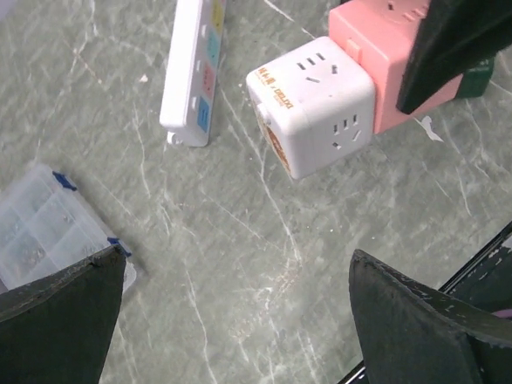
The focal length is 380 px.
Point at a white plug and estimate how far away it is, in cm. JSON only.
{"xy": [310, 89], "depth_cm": 20.4}
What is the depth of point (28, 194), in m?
0.469
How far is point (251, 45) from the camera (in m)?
0.469
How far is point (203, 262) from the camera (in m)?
0.445
